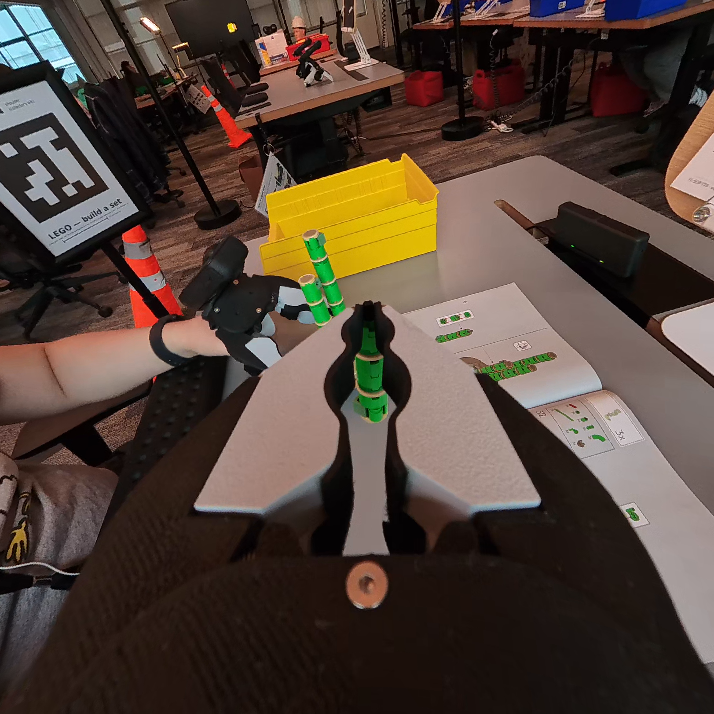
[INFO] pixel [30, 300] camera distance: 91.4 inches
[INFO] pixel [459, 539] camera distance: 2.3 inches
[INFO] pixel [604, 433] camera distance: 12.1 inches
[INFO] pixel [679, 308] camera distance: 15.1 inches
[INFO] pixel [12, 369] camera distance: 18.4 inches
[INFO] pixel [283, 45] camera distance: 133.6 inches
